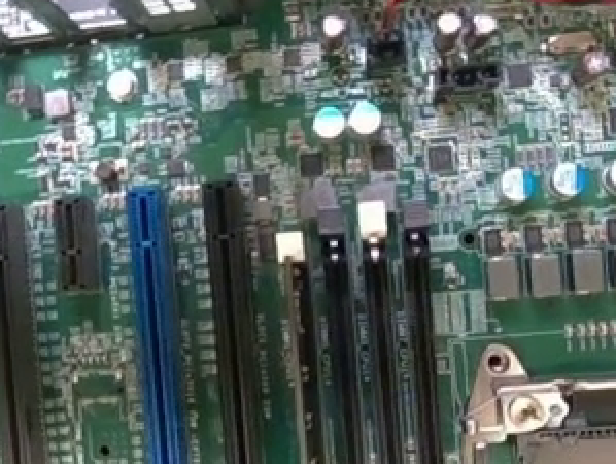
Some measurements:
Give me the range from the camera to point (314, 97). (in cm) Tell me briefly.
Maybe 21.9 centimetres.
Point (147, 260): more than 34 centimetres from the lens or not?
no
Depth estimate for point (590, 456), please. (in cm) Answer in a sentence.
Its depth is about 20.9 centimetres.
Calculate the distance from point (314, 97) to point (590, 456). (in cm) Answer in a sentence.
My estimate is 11.7 centimetres.
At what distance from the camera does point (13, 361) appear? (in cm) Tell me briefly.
Looks like 21.2 centimetres.
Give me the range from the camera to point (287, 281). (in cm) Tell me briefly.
Estimated at 19.6 centimetres.
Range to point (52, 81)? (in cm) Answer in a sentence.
Its depth is about 22.4 centimetres.
